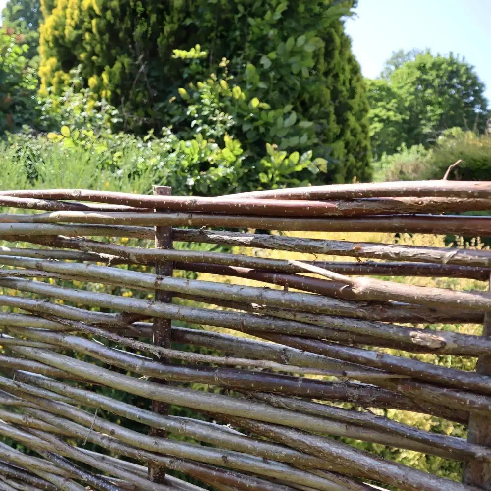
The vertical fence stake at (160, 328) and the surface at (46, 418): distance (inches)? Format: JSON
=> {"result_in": 12.2}
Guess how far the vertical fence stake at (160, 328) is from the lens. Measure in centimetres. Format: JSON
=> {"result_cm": 117.4}
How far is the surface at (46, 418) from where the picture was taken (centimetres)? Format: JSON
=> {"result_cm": 130.9}
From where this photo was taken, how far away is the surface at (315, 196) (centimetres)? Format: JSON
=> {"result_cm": 103.3}
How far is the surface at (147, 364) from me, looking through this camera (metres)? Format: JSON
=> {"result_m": 1.160}
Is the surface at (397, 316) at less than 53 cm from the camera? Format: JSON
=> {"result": false}
